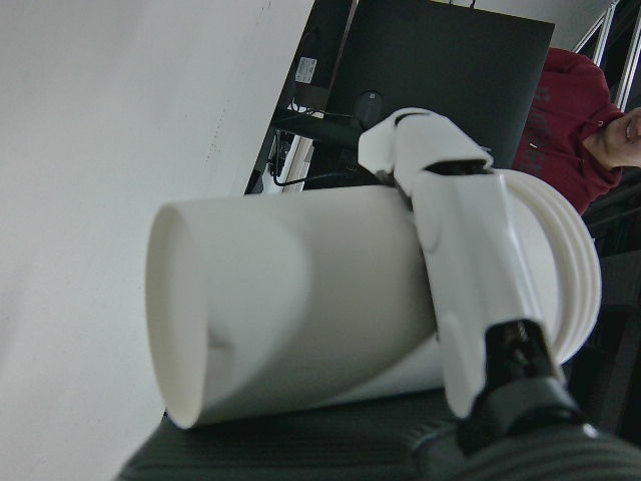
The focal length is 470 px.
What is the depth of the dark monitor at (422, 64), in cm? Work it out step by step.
True span ≈ 31.4 cm
Edges: (346, 42), (532, 97)
Span in pixels = √((532 - 346)² + (97 - 42)²) = 194 px
Depth = focal length × true span / span in pixels = 470 × 31.4 / 194 = 76.1 cm
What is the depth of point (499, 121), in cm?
72.7
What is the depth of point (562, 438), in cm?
7.8
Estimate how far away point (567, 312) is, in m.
0.119
